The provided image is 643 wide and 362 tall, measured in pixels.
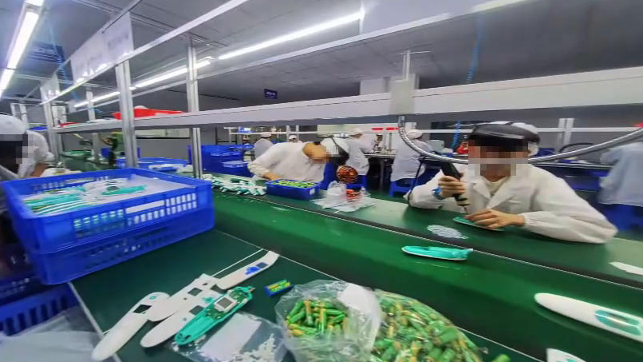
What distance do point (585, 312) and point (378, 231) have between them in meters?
0.418

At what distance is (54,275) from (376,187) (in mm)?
4576

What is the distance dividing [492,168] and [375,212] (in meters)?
0.472

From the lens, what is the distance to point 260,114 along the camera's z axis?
122.8 cm

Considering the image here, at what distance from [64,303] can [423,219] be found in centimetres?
120.1

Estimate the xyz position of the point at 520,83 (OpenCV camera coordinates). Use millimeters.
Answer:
(288, -194, 396)

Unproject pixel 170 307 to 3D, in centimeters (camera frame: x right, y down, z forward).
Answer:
(-26.0, 28.5, 41.7)

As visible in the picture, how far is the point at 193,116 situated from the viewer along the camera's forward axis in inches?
39.78

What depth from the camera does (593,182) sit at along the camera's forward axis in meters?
3.917

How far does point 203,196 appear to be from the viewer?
0.696 m

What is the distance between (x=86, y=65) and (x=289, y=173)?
139.9 centimetres

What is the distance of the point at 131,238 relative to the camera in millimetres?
563

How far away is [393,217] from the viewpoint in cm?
111.7

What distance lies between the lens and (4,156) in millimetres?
779

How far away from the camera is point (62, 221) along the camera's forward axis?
431 mm

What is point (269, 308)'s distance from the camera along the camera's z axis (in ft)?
1.527

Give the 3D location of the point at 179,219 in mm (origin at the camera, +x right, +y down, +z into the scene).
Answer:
(-396, 144, 648)
